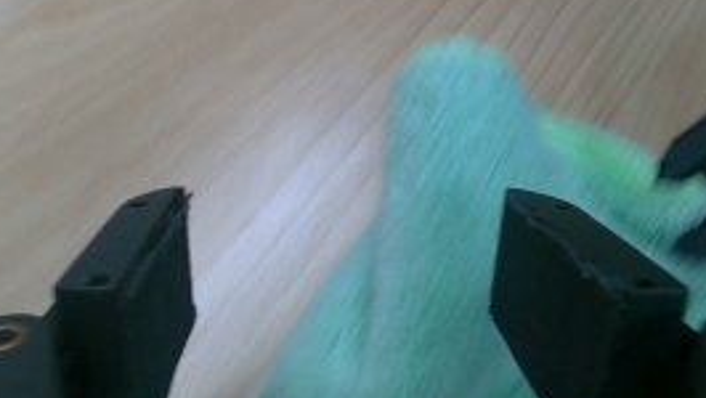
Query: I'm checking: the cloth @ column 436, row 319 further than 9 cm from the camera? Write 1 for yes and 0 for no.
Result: 1
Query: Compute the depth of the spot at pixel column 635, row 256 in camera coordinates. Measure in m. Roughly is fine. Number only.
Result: 0.09
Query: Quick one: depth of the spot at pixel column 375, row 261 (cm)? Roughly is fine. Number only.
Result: 17
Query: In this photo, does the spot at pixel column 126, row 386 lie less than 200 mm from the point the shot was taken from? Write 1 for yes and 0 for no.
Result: 1
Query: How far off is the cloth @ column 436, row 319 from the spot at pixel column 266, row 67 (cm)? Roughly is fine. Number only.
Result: 11
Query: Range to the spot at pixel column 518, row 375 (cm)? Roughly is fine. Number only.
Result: 16
